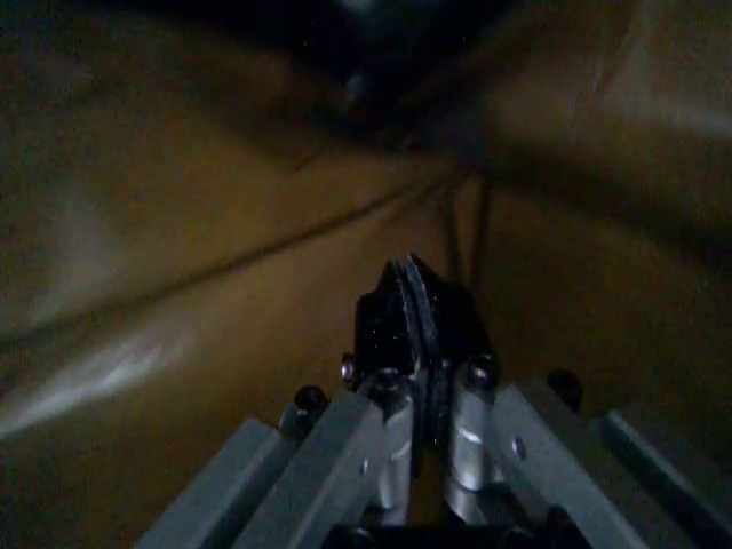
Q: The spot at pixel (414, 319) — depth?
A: Approx. 11.7 cm.
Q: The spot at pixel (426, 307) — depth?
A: Approx. 11.9 cm.
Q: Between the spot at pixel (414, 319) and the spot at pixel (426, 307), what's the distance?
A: Approx. 0.5 cm.
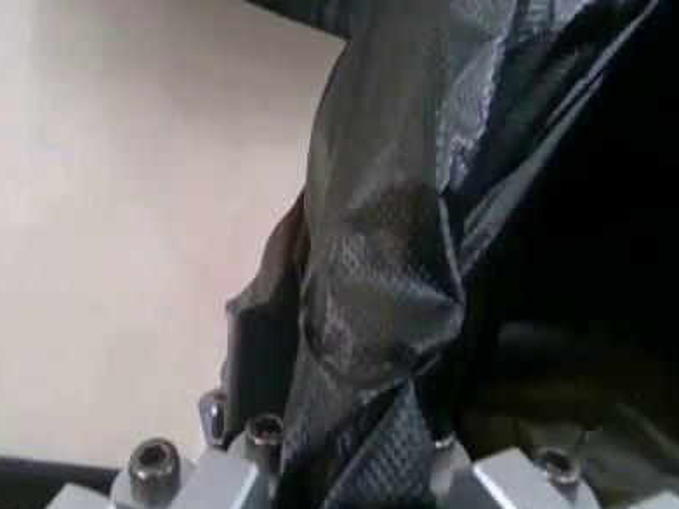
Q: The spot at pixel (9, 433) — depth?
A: Approx. 45.0 cm.
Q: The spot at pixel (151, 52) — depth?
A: Approx. 36.3 cm.
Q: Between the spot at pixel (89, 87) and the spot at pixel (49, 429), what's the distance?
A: Approx. 24.3 cm.
